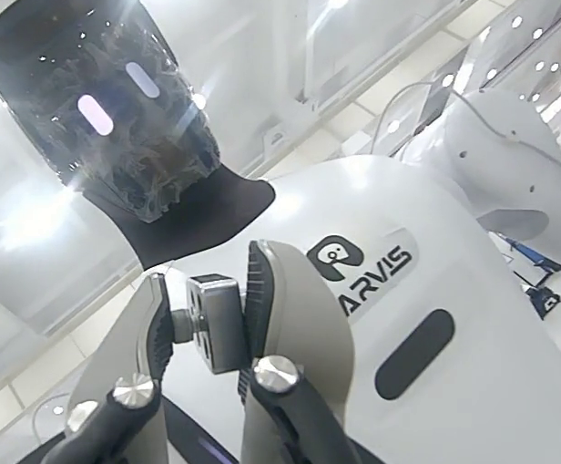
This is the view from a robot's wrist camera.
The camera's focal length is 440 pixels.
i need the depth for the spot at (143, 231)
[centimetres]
Around 39.9 centimetres.
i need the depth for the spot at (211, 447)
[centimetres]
Around 27.2 centimetres.
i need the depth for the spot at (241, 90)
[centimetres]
Around 412.3 centimetres.
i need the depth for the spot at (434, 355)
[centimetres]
Around 28.8 centimetres.
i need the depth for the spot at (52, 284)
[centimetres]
Around 395.7 centimetres.
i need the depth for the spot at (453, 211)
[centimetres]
Around 33.8 centimetres.
